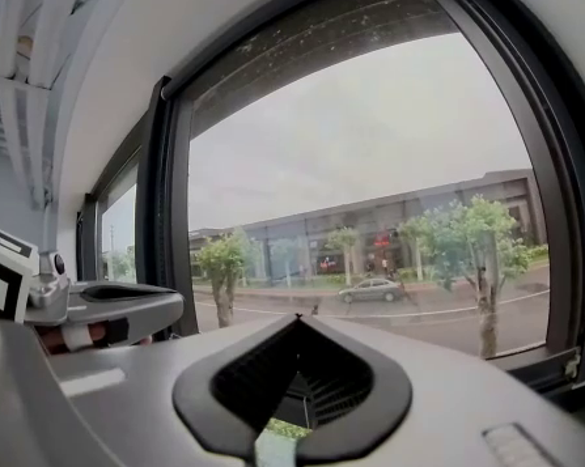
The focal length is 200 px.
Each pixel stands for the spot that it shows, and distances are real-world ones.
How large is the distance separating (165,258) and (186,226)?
9.9 centimetres

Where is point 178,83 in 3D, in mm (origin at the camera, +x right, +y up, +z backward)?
(-345, 440, -448)

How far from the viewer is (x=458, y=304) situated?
0.227 meters

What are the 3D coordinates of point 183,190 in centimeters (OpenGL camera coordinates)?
(-30.1, 11.6, -50.2)

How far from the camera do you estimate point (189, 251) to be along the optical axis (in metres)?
0.497

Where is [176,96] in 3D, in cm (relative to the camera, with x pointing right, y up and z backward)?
(-37.1, 42.3, -48.7)

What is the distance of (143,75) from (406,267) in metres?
0.923

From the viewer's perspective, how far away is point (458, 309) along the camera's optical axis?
0.226 metres

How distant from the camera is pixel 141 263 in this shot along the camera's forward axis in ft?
1.465

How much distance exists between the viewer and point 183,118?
0.501 meters

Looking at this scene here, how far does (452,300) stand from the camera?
233 mm

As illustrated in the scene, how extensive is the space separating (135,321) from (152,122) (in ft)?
2.072

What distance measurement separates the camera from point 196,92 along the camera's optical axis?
48.1cm

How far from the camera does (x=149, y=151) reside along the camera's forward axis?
1.550 feet

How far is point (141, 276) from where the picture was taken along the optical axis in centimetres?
44.5

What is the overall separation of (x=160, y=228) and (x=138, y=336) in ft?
1.442

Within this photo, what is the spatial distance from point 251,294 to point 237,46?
0.605 m
